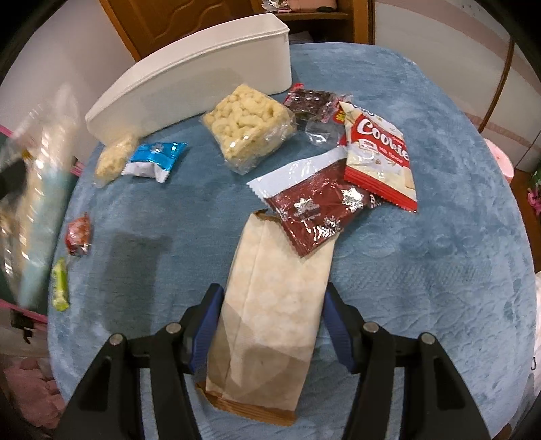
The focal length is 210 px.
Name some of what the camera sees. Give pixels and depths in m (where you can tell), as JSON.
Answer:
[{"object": "red snowflake pack", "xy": [314, 206], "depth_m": 0.114}, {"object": "small red sweet", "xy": [78, 234]}, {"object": "white bin", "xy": [189, 85], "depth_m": 0.178}, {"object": "green sweet", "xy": [60, 284]}, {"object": "Cookie pack", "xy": [380, 162], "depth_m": 0.117}, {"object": "blue-and-white packet", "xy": [156, 161], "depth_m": 0.178}]

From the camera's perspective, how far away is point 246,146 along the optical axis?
0.477 ft

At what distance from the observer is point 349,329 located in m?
0.07

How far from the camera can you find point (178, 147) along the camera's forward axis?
189 millimetres

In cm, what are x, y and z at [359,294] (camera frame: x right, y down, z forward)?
(5.5, 3.8, 11.6)

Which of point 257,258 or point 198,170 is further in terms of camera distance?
point 198,170

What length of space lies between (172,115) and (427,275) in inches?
12.38

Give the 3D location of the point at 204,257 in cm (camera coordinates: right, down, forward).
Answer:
(-4.9, 1.8, 14.7)

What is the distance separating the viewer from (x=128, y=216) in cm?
18.4

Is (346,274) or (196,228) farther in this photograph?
(196,228)

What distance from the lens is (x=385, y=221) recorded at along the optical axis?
12.9 cm

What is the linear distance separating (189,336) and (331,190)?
10.6 cm

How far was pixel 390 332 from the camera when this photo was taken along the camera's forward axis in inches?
4.03

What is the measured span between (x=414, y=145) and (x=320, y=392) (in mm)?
216

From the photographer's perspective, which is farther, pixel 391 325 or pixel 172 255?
pixel 172 255

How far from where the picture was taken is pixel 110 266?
16.6 centimetres

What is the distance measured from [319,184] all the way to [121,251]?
0.630 ft

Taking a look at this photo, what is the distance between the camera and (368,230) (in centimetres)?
13.0
